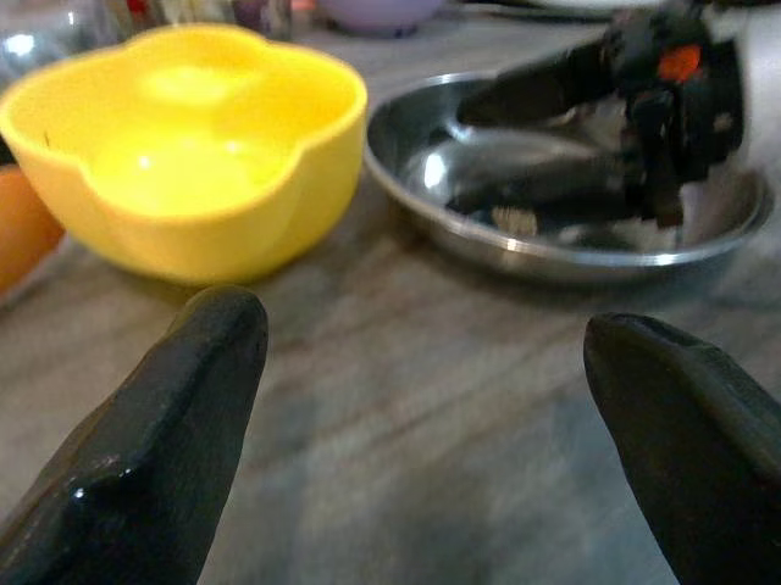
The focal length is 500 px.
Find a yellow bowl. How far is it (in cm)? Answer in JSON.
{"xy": [183, 159], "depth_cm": 20.6}
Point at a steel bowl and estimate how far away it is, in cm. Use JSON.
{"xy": [513, 249], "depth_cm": 15.8}
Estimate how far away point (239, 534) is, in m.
0.11
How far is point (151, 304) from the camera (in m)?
0.16
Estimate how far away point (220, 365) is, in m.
0.07
